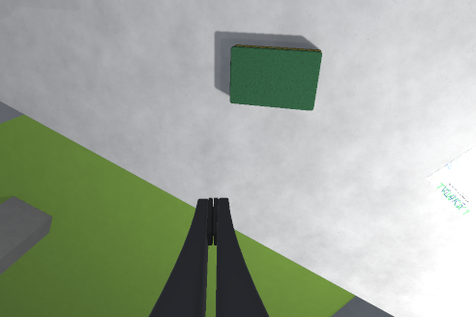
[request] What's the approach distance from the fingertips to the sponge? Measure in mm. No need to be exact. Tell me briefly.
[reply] It's 256 millimeters.
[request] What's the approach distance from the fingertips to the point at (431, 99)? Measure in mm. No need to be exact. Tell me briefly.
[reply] It's 228 millimeters.
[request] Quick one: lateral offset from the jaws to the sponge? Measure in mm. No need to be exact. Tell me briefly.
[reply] Estimate: 70 millimeters right.
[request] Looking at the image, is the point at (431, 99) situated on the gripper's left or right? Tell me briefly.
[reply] Right, I think.
